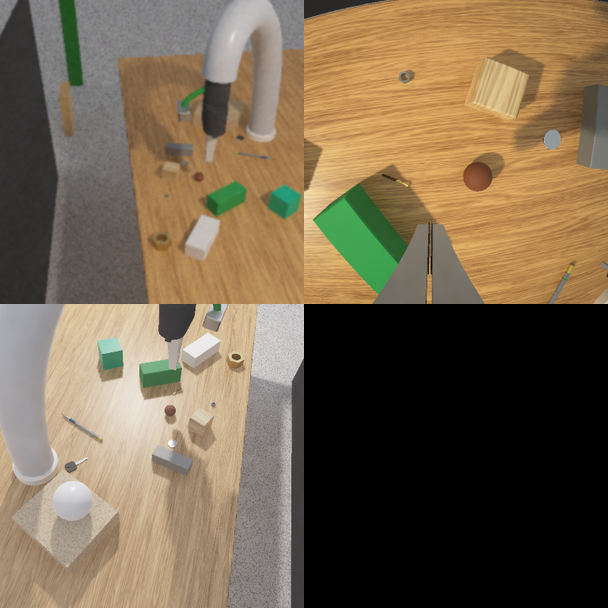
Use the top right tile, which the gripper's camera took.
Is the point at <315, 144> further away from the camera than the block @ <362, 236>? Yes
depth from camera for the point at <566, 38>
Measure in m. Somewhere near 0.232 m.
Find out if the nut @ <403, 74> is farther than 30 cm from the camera No
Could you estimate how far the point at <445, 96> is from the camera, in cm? I'd say 22.5 cm.
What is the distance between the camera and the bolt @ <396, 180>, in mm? That's 226 mm.
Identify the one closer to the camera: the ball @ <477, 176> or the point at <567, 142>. It looks like the ball @ <477, 176> is nearer.
